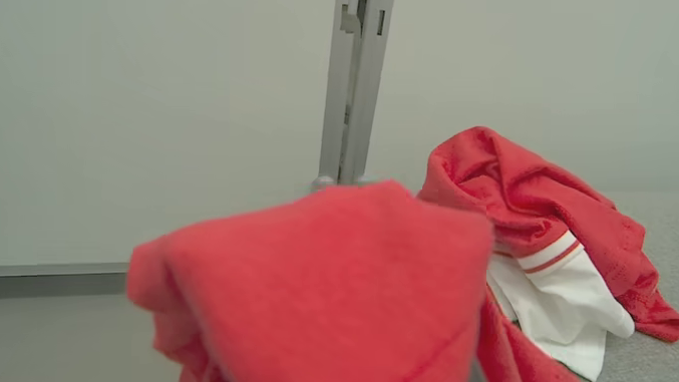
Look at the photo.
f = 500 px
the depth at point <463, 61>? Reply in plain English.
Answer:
76.1 centimetres from the camera.
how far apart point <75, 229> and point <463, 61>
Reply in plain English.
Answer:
approx 64.8 centimetres
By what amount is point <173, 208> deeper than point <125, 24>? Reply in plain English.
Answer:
It's 13.6 centimetres deeper.
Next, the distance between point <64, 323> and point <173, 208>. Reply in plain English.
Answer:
It's about 24.5 centimetres.
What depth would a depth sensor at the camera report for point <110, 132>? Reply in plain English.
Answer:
The depth is 70.4 centimetres.
